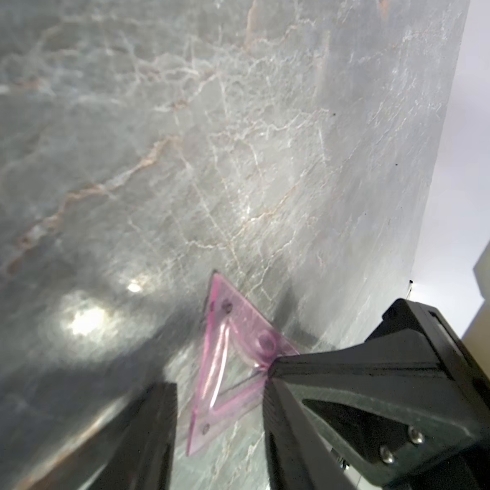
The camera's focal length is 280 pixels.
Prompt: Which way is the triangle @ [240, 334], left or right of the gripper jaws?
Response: right

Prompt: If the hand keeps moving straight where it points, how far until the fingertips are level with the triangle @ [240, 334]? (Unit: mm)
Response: roughly 30 mm

